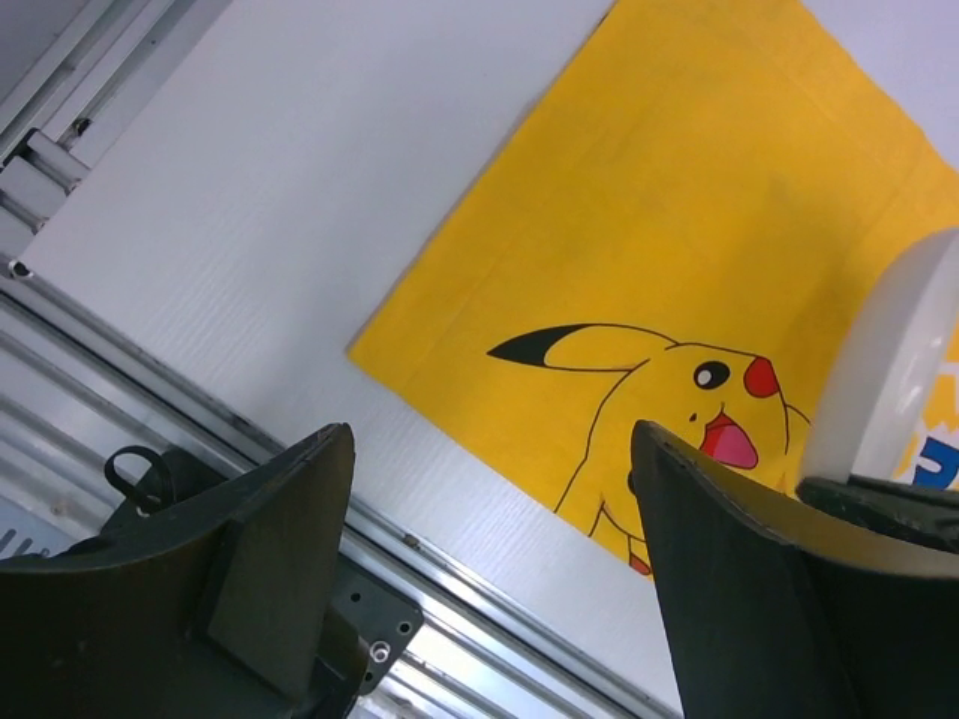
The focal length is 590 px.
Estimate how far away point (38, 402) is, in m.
0.34
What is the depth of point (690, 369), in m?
0.41
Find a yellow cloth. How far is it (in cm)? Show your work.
Pixel: (714, 186)
Edge pixels: (518, 486), (846, 55)
Span in the image = sqrt((846 - 518)**2 + (486 - 55)**2) = 542 px
Physical span ~ 38.6 cm
Depth = focal length * physical span / span in the image = 590 * 38.6 / 542 = 42.0 cm
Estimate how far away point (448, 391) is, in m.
0.38
